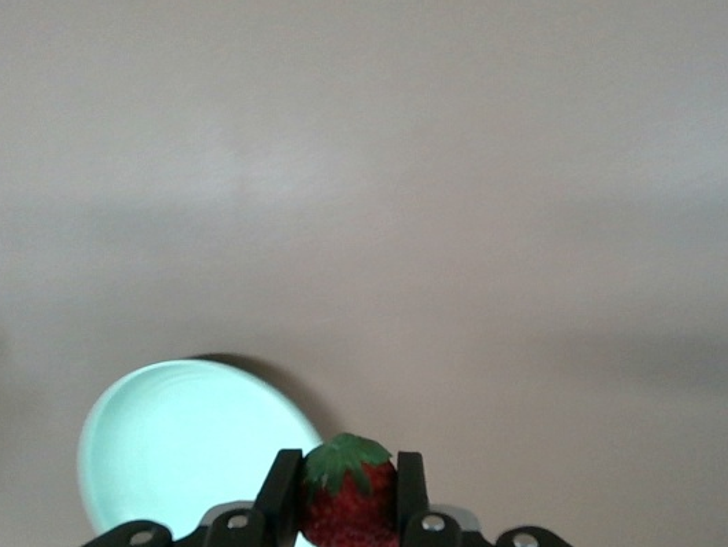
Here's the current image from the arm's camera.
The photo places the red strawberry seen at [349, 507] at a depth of 133 mm.
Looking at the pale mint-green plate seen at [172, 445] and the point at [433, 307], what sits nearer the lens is the point at [433, 307].
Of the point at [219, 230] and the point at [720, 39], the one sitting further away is the point at [219, 230].
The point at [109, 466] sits 410 mm from the camera.
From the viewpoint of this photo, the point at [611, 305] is 325 mm away.
